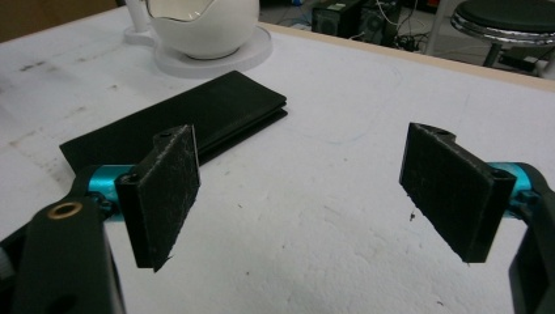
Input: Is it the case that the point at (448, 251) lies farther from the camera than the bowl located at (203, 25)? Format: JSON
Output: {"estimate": false}
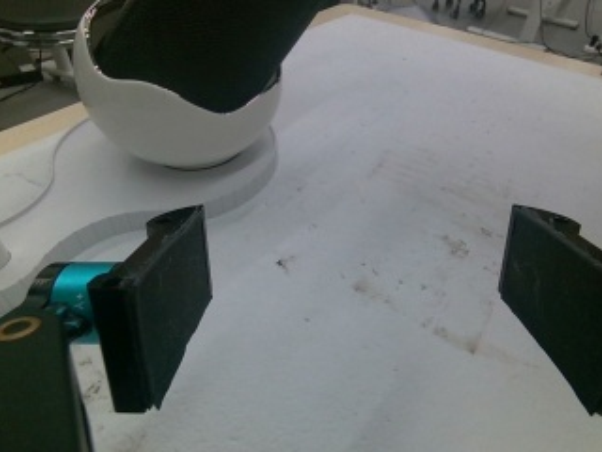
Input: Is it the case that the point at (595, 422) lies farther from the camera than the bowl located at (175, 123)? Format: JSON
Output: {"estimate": false}
